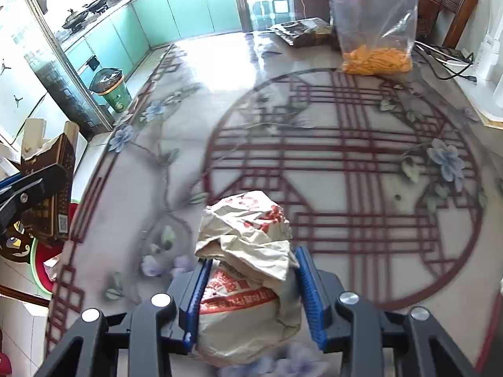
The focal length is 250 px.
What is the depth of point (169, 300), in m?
0.073
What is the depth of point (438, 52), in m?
0.440
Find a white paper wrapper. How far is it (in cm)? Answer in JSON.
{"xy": [250, 303], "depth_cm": 8.5}
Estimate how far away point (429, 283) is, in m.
0.213
